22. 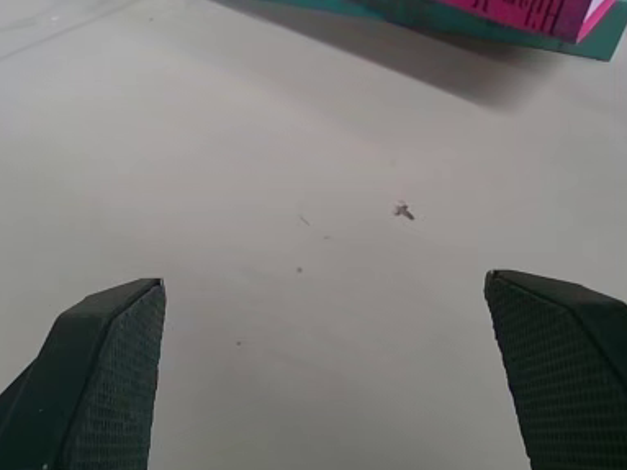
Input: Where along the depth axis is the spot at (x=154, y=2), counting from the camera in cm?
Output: 33.2 cm
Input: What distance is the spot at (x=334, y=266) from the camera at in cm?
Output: 20.6 cm
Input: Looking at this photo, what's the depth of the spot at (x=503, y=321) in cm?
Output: 10.2 cm
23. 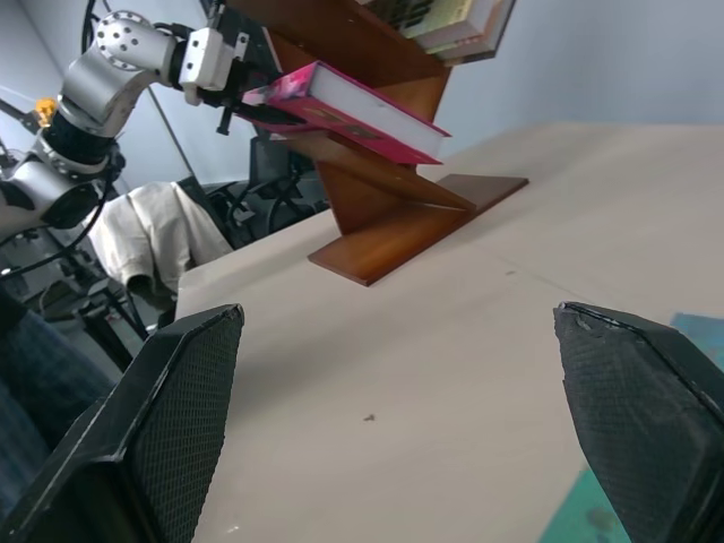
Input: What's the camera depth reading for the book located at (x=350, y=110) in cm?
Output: 40.4 cm
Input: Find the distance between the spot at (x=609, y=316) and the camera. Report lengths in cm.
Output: 8.1 cm
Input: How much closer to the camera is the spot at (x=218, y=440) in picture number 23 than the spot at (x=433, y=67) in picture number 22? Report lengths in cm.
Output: 22.8 cm
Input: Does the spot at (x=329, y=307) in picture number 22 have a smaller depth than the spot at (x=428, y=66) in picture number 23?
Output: Yes
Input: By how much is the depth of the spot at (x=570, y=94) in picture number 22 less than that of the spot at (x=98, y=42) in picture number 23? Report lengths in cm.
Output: 11.8 cm
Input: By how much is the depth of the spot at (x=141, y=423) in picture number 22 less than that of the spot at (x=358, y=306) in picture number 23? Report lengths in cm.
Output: 40.7 cm
